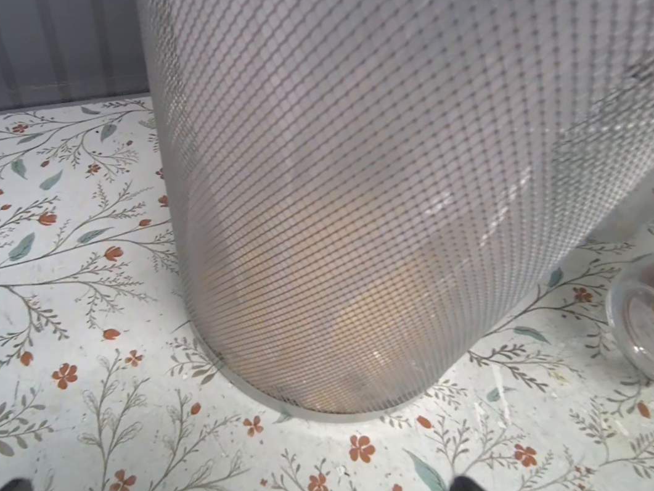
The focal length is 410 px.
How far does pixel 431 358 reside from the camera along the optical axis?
0.235 meters

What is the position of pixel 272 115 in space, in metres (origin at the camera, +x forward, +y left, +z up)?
(0.137, 0.019, 0.040)

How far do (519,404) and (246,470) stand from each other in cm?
19.4

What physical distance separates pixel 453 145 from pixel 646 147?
0.205ft

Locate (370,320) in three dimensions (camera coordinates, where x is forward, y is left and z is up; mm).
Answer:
(197, -18, -33)

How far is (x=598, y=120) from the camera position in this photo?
13.8cm

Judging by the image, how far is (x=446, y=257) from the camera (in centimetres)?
17.3

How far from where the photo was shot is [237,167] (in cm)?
15.7

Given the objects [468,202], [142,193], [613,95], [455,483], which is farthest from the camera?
[142,193]

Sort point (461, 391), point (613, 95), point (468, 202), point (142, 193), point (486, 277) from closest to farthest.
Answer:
point (613, 95) < point (468, 202) < point (486, 277) < point (461, 391) < point (142, 193)

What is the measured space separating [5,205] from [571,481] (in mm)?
471

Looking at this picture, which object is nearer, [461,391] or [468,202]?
[468,202]

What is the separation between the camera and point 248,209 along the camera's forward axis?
168 mm

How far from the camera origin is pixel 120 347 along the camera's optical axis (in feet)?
0.878

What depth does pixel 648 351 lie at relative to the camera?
35.1cm

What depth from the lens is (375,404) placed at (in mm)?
269

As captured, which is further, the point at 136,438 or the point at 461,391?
the point at 461,391

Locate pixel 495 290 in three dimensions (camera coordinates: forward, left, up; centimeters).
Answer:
(19.6, -6.9, -1.9)

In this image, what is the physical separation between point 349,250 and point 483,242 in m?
0.048

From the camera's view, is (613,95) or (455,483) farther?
(613,95)

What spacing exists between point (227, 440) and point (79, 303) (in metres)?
0.149

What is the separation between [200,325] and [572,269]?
1.100 feet

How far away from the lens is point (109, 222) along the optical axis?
1.112 ft
